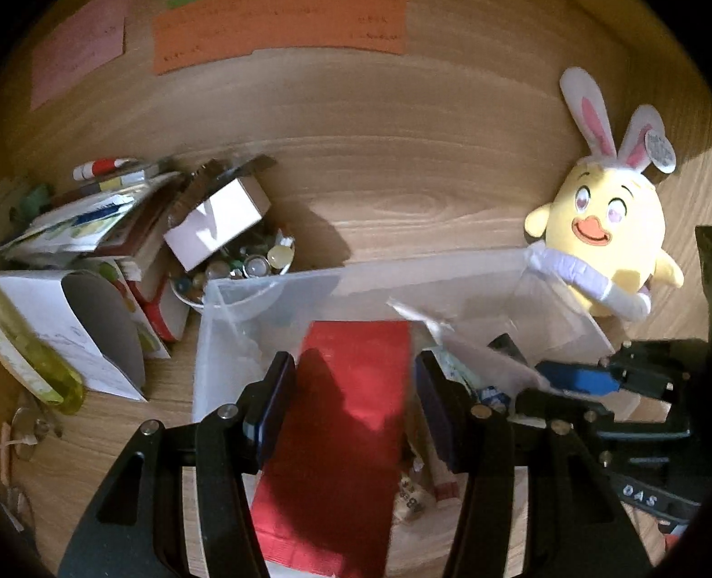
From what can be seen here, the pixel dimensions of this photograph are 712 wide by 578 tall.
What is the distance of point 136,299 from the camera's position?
0.157m

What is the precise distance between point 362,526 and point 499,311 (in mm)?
234

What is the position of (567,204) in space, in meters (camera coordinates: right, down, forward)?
(0.230, -0.092, 0.230)

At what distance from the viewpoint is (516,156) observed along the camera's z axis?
24.3 cm

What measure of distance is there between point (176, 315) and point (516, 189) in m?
0.371

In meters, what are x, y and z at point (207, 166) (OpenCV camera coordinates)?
(-0.107, -0.088, 0.167)

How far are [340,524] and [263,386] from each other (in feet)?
0.196

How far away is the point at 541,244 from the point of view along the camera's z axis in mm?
276

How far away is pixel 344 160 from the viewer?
0.229 meters

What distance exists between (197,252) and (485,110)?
0.279 m

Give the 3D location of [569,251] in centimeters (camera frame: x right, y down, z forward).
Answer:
(21.8, -3.8, 22.3)

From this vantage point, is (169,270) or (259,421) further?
(169,270)

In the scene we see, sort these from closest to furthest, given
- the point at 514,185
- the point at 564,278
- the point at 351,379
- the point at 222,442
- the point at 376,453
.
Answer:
the point at 222,442
the point at 376,453
the point at 351,379
the point at 564,278
the point at 514,185

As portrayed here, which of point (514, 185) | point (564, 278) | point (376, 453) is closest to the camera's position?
point (376, 453)

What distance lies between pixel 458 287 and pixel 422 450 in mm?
126

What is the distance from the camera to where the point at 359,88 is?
185 millimetres

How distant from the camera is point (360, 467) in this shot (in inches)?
3.58

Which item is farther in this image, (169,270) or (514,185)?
(514,185)

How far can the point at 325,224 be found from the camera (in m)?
0.270

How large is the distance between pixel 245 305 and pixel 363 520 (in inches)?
5.67

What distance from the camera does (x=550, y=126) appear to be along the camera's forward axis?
0.710ft

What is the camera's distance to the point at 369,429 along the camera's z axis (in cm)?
10.1

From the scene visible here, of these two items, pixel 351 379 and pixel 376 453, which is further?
pixel 351 379
